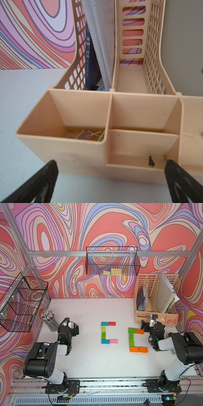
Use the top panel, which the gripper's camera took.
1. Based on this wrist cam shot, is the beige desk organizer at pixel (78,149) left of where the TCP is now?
Yes.
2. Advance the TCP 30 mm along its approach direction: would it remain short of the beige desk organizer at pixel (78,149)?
No.
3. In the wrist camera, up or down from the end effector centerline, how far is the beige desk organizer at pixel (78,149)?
You need 3 mm up.
